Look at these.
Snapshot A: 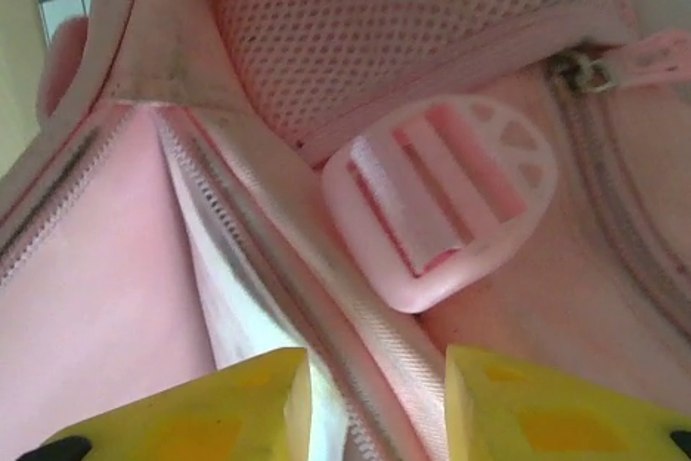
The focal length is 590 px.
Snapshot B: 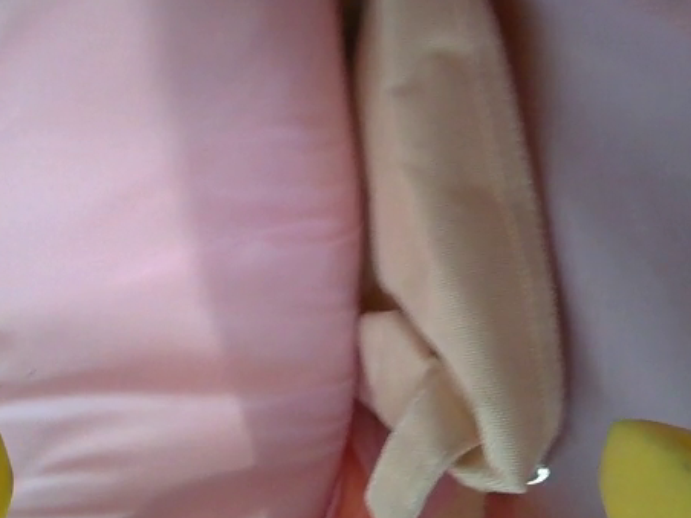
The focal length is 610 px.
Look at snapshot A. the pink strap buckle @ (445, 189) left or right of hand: Right.
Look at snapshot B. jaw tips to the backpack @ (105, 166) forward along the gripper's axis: 0.096 m.
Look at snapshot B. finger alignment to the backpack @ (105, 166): Left by 0.055 m; up by 0.012 m.
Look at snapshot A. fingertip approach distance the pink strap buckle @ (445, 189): 0.023 m.
